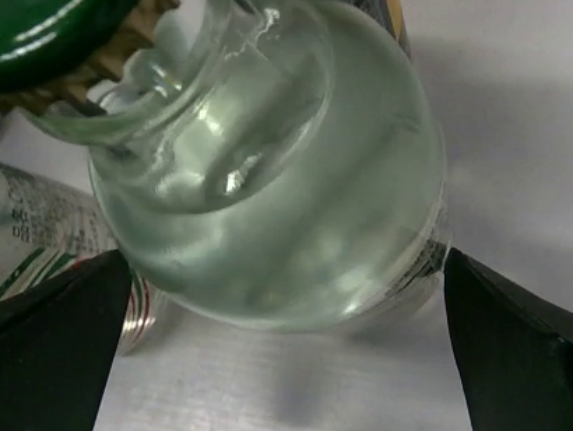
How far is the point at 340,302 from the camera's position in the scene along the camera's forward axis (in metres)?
0.10

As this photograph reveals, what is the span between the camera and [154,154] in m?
0.08

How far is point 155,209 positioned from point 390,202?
0.04 meters

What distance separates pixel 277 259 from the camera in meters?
0.10

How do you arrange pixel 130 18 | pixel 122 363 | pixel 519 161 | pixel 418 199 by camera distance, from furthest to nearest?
pixel 122 363, pixel 519 161, pixel 418 199, pixel 130 18

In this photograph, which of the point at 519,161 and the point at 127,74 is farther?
the point at 519,161

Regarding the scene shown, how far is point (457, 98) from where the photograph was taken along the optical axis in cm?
20.2

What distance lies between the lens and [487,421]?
114mm

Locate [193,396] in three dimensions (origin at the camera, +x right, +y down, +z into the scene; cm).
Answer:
(-3.5, 6.9, 21.2)

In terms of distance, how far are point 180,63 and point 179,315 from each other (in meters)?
0.16

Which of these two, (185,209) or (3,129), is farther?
(3,129)

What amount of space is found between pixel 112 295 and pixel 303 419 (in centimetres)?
9.2

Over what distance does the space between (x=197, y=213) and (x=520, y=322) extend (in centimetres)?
5.9

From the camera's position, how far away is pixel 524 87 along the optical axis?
0.20 meters

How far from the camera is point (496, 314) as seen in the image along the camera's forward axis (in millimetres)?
106

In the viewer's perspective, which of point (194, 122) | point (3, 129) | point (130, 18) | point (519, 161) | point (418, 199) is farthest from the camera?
point (3, 129)

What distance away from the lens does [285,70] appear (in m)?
0.09

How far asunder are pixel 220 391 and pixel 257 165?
14.2cm

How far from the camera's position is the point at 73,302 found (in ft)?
0.39

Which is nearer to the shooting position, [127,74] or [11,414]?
[127,74]

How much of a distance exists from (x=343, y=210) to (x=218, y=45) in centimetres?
3.6

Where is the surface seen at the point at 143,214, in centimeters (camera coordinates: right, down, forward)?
(-2.5, 0.0, 9.7)

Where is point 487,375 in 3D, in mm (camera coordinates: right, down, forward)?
(42, 33, 113)
